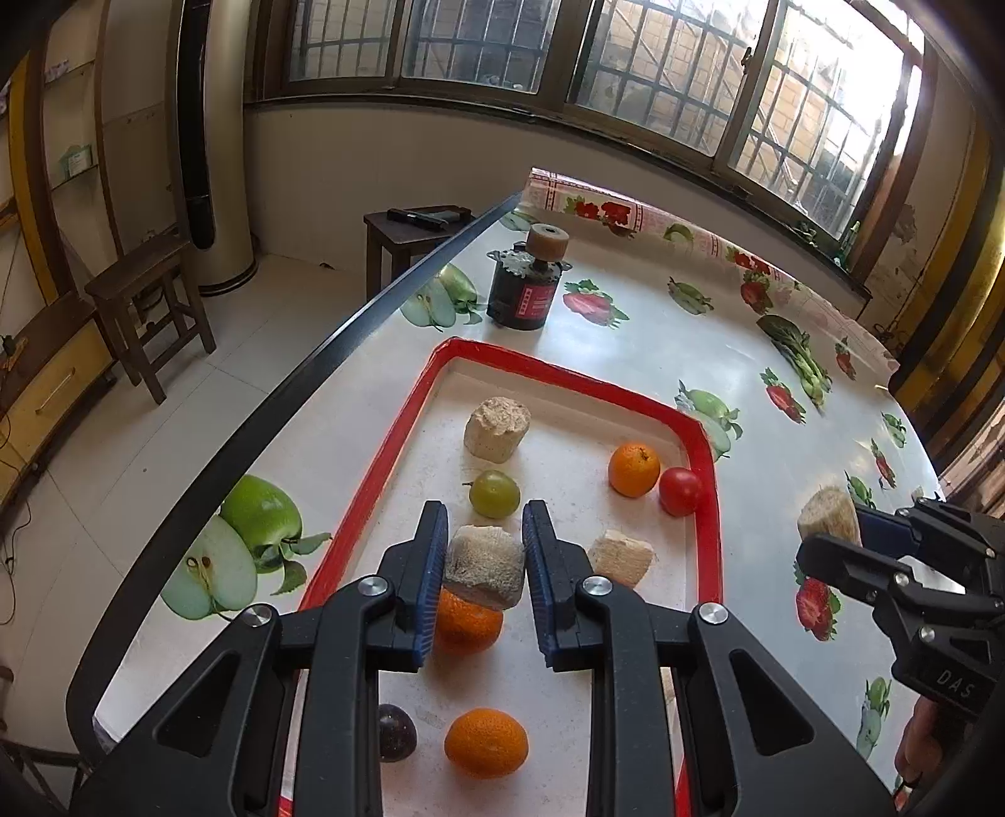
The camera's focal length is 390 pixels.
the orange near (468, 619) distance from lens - 146 millimeters.
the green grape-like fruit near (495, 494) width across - 28 millimeters.
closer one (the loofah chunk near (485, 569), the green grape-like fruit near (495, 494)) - The loofah chunk.
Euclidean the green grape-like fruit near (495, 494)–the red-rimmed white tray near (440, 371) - 102 millimeters.
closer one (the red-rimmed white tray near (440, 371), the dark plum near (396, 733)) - The dark plum.
